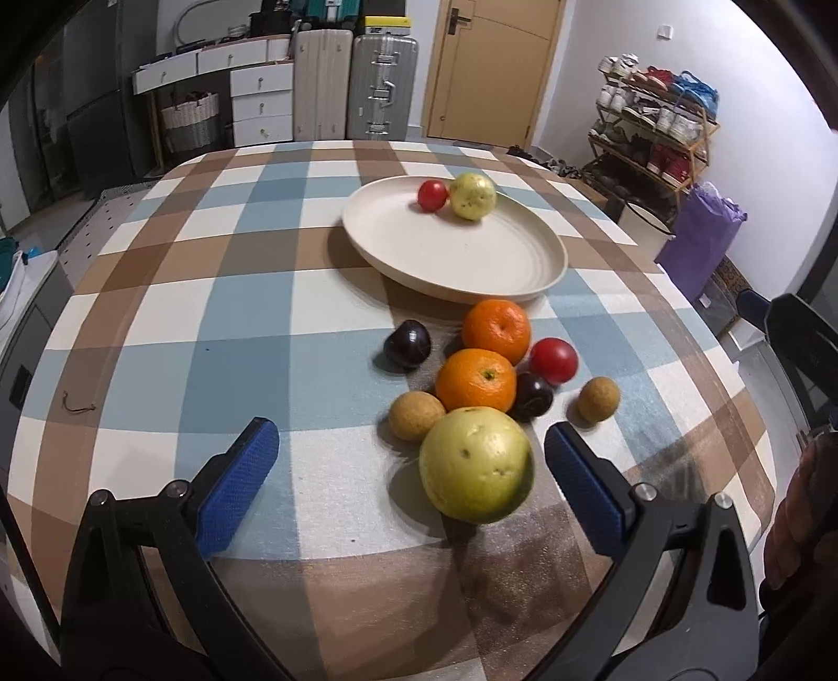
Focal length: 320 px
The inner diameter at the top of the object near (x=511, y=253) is 18.1 centimetres.
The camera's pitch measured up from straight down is 41°.
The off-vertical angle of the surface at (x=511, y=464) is 69°.
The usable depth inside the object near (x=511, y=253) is 2.5 centimetres.
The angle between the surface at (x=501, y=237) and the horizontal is 2°.
